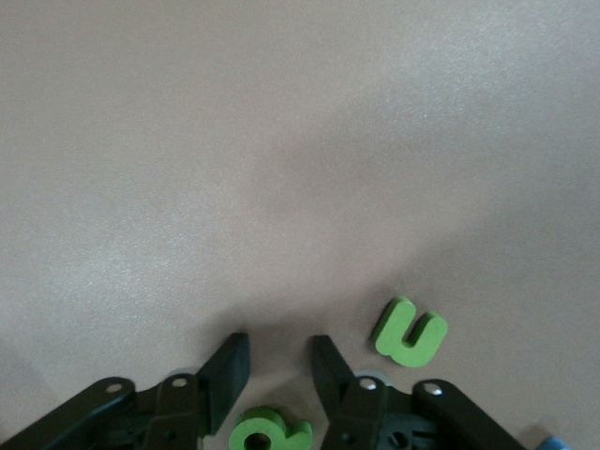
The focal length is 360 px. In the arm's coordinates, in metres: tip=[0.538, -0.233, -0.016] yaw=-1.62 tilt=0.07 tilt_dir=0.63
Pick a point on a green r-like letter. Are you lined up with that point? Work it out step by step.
Green r-like letter: pixel (267, 432)
Where the gripper would land: (280, 366)
Offset right in the image ≈ -0.004 m
Offset up in the image ≈ -0.022 m
Image right, in the arm's axes = (cos(yaw), sin(yaw)) = (cos(-1.62), sin(-1.62)) = (-0.049, -0.999)
Image up, in the arm's axes = (-sin(yaw), cos(yaw)) = (0.999, -0.049)
Move = offset right × image right + offset up × image up = -0.004 × (-0.049, -0.999) + (-0.022) × (0.999, -0.049) = (-0.022, 0.005) m
Target = tip + move = (0.538, -0.233) + (-0.022, 0.005) = (0.516, -0.228) m
Distance to move = √((-0.022)² + 0.005²) = 0.023 m
Lined up (within 0.02 m)? 0.023 ≥ 0.02, so no
